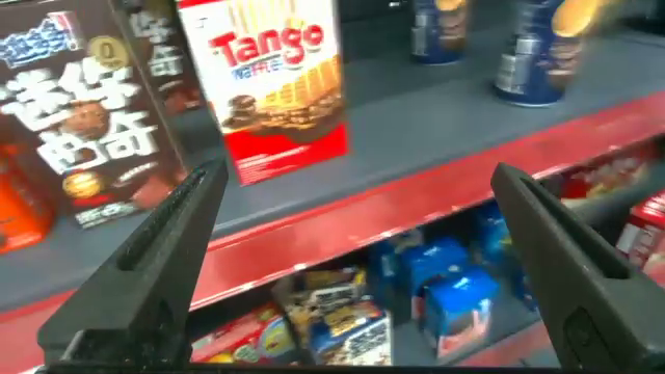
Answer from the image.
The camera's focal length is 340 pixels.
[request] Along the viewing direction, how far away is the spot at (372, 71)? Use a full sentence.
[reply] The depth at the spot at (372, 71) is 46.7 cm.
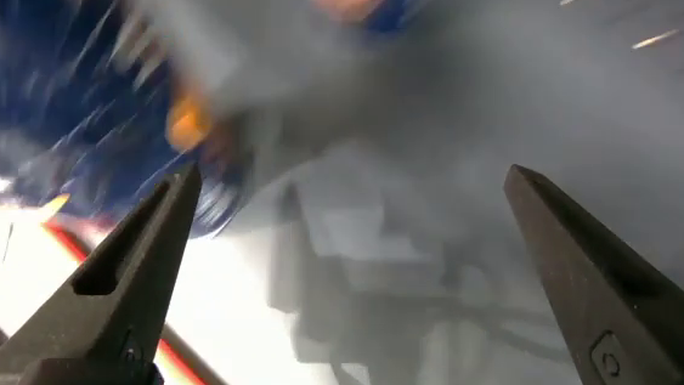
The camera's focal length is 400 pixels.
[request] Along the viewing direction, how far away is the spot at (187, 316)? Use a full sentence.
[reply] The depth at the spot at (187, 316) is 21.0 cm.
